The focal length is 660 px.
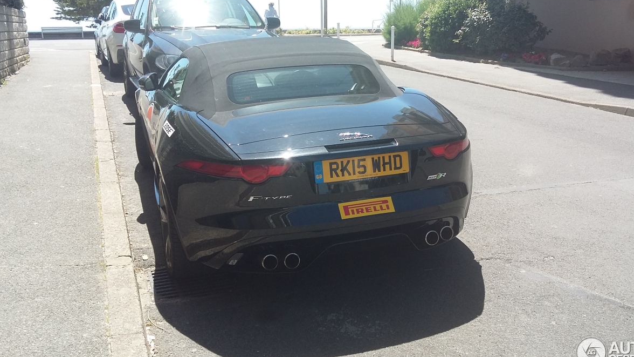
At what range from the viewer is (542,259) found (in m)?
4.55

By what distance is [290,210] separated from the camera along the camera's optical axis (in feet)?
11.5

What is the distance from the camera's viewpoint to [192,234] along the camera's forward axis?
3.71 meters

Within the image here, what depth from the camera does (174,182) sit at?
3818 millimetres

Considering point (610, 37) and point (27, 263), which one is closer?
point (27, 263)

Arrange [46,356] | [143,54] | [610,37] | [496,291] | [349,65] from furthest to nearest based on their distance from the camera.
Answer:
1. [610,37]
2. [143,54]
3. [349,65]
4. [496,291]
5. [46,356]

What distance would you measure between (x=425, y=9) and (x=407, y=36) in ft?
4.07

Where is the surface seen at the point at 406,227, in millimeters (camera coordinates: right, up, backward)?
(505, -278, -3753)

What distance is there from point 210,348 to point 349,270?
1256 millimetres

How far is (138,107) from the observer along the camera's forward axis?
626cm

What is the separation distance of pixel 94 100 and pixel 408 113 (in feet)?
28.8

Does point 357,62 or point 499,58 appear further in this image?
point 499,58

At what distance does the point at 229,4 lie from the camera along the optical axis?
33.7 ft

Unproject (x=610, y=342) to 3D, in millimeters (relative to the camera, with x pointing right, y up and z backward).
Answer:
(1503, -839, -3406)

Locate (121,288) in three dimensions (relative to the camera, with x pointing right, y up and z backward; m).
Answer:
(-1.23, -0.69, -4.15)

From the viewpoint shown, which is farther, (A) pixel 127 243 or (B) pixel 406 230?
(A) pixel 127 243

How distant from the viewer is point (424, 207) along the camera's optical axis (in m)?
3.76

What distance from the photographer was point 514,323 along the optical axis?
3641 millimetres

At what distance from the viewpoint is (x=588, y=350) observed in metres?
3.34

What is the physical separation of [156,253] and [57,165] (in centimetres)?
293

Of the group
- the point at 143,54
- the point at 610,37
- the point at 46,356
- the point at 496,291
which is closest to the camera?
the point at 46,356

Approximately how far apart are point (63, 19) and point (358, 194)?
216 ft

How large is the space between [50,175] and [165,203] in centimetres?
322
